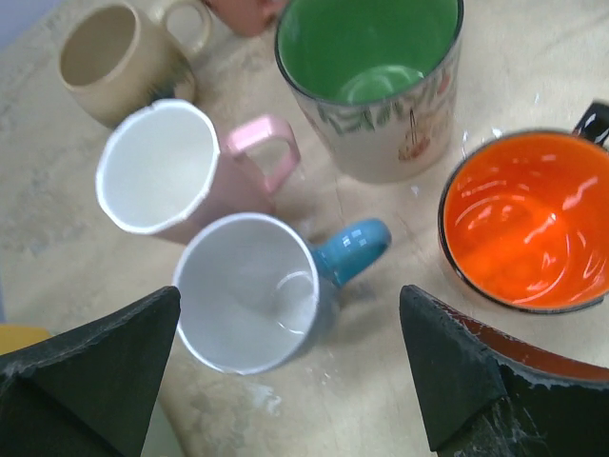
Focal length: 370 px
Given the mottled table located at 362,400 and point 422,410, the farther one from the lens is the mottled table located at 362,400.
Given point 219,439 and point 74,255, the farther one from the lens is point 74,255.
Given point 233,387 and point 442,420, the farther one from the lens is point 233,387.
The range from the camera to point 383,264 is 27.2 centimeters.
The actual distance between the mottled table located at 362,400 and point 233,387 is close to 10.0 centimeters.
The range from the camera to point 521,39 is 27.9 centimeters.
Straight-line distance, point 74,255 to point 442,420: 38.1 centimeters.
